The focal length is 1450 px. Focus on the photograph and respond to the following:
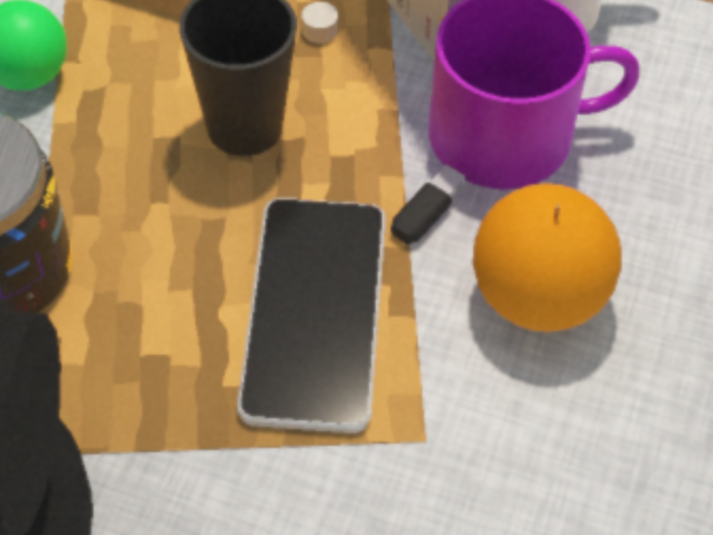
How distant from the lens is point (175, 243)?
0.856m

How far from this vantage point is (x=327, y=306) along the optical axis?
82.3 cm

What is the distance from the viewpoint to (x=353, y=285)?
83.1cm

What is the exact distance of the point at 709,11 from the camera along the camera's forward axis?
3.188ft

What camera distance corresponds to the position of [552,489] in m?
0.772

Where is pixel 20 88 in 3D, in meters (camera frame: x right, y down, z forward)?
(-0.209, -0.112, 0.898)

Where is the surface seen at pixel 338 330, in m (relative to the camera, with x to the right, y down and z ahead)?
(-0.010, 0.035, 0.814)

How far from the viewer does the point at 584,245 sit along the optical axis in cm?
77.3

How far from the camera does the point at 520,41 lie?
0.898 metres

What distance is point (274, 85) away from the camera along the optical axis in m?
0.841

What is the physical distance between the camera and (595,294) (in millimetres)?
780
